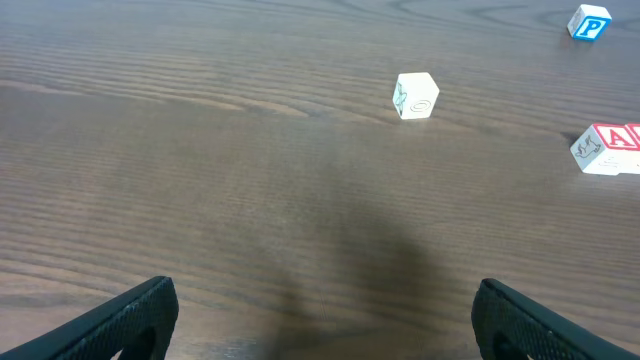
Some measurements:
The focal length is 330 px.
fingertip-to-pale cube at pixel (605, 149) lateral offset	Right by 225 mm.
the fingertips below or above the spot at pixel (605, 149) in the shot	Below.
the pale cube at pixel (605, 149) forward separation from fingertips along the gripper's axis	170 mm.
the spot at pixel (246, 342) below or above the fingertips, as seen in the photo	Below.
